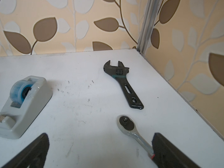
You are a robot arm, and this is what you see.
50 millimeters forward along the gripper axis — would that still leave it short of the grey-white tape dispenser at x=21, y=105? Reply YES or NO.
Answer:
YES
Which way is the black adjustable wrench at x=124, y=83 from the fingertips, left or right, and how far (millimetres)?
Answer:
From here, 69 millimeters right.
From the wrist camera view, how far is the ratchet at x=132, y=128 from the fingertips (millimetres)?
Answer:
About 127 millimeters from the ratchet at x=132, y=128.
